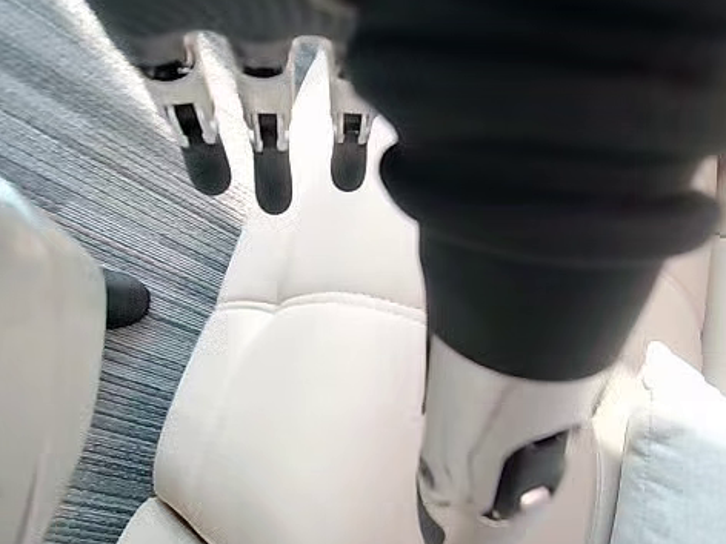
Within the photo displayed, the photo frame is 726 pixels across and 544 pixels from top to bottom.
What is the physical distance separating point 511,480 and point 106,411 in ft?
1.818

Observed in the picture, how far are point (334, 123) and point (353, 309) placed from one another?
0.660ft

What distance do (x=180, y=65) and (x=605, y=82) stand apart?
9.0 centimetres

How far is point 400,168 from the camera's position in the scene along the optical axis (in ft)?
0.220

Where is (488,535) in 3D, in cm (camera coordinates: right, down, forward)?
(2.4, 5.1, 8.9)

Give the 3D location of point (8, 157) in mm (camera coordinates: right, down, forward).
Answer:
(-390, -126, 497)

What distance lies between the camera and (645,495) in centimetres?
38.6

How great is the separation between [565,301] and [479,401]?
0.024 metres

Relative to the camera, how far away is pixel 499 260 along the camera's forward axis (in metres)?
0.065

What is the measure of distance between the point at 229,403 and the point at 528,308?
1.186ft

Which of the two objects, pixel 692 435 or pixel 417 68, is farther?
pixel 692 435

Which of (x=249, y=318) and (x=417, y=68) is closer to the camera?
(x=417, y=68)

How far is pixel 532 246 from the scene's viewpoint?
0.062 m

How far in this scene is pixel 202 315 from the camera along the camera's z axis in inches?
23.80

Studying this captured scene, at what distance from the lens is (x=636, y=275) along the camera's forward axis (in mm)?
65

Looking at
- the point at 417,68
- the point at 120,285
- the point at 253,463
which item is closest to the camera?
the point at 417,68

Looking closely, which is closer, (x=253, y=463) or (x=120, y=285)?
(x=253, y=463)

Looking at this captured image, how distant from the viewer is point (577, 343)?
0.227 ft

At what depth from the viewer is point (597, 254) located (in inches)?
2.46

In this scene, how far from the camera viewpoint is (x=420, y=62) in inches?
2.29

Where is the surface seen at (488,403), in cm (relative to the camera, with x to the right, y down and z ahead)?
(2.1, 2.2, 7.8)

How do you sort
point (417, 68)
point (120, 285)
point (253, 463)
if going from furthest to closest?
point (120, 285) → point (253, 463) → point (417, 68)

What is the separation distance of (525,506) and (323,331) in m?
0.269
